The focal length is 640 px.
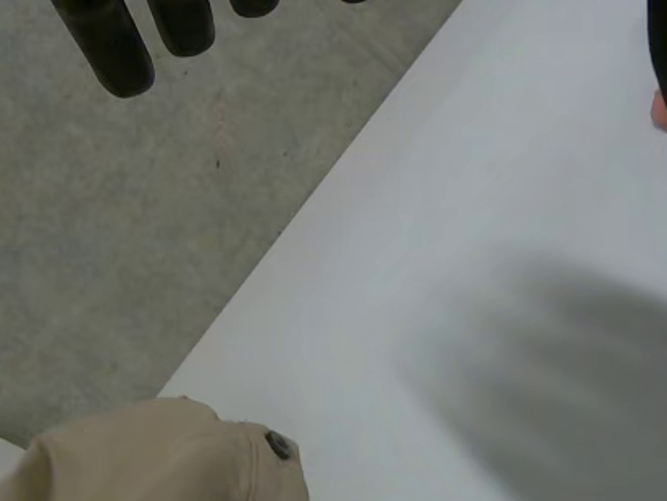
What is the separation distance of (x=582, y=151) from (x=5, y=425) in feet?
2.081

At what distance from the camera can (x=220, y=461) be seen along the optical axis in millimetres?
302

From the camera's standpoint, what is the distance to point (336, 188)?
642 mm

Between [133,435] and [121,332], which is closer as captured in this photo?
[133,435]

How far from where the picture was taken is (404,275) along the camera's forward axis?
0.409 metres

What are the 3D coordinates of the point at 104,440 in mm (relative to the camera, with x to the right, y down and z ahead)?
(-145, 120, 413)

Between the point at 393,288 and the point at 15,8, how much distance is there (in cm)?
45.5

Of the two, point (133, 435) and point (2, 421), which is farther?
point (2, 421)

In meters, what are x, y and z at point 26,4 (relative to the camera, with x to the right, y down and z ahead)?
(-0.285, -0.230, 0.595)

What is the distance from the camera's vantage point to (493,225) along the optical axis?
357mm

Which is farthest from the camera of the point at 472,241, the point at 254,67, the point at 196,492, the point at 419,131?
the point at 254,67

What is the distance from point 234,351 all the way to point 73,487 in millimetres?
213

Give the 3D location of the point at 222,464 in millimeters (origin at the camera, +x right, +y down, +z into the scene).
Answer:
(-52, 100, 302)

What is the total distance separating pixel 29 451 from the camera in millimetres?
414

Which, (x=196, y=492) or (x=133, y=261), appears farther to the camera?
(x=133, y=261)

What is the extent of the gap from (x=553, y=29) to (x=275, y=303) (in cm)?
32.5

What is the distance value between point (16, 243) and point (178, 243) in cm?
15.4

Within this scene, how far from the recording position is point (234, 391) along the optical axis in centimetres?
53.1

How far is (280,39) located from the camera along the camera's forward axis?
2.164 ft

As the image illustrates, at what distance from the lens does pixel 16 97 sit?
0.612 m

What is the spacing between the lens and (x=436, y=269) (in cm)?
38.2

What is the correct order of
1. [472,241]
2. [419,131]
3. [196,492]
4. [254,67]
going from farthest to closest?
[254,67]
[419,131]
[472,241]
[196,492]

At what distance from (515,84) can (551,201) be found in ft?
0.474
